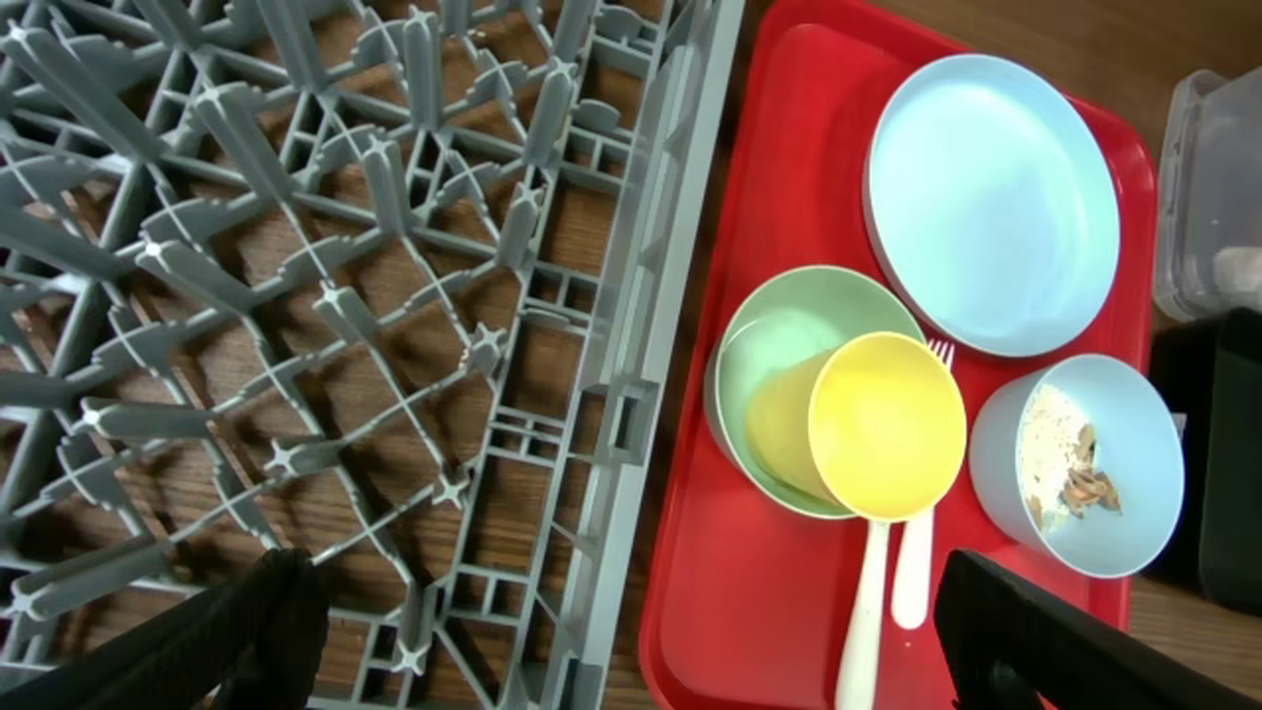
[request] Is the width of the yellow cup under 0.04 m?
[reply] No
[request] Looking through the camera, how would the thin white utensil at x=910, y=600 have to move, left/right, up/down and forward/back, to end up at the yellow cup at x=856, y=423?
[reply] Left 0.038 m / up 0.099 m / back 0.025 m
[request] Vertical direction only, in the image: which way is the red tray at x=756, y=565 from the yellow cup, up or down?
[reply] Down
